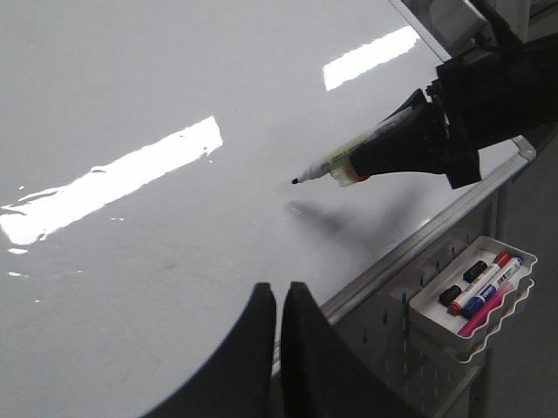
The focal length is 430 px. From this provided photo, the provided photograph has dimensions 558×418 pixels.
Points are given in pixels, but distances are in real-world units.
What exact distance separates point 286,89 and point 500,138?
0.776ft

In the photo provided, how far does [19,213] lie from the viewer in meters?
0.32

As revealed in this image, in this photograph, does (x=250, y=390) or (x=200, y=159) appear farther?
(x=200, y=159)

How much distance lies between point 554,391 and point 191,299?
131.2 centimetres

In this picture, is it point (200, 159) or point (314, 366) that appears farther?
point (200, 159)

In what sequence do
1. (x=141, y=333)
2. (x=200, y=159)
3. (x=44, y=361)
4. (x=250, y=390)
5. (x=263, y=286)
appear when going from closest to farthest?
(x=250, y=390) < (x=263, y=286) < (x=44, y=361) < (x=141, y=333) < (x=200, y=159)

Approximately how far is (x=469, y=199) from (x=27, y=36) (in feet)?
1.57

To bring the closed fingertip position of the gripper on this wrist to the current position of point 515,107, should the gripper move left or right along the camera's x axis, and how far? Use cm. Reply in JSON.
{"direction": "right", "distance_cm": 15.9}

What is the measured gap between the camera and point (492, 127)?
0.987 ft

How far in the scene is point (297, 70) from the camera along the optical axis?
0.49 meters

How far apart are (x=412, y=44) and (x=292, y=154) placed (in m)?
0.28

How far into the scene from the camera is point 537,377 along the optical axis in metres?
1.26

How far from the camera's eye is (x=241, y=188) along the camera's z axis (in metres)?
0.40

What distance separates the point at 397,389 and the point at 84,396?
0.46 meters

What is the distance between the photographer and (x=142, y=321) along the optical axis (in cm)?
32.3

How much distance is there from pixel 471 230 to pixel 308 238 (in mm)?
355

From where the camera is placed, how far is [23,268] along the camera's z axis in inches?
12.21

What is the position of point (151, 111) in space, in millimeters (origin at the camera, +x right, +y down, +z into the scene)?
(-118, -74, 399)

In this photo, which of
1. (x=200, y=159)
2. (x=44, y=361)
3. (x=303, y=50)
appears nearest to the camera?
(x=44, y=361)

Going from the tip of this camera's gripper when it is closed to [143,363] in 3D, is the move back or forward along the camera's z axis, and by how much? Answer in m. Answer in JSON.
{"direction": "forward", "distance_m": 0.196}

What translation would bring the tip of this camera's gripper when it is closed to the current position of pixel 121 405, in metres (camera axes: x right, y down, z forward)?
(-0.107, 0.113, 0.181)

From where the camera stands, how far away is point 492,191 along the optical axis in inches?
20.25

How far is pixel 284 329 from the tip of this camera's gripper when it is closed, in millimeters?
18

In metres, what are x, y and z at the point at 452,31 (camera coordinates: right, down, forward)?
(0.112, -0.103, 0.280)

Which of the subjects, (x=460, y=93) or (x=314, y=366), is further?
(x=460, y=93)

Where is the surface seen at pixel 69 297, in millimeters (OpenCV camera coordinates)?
(-152, 76, 313)

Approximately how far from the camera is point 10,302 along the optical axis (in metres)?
0.30
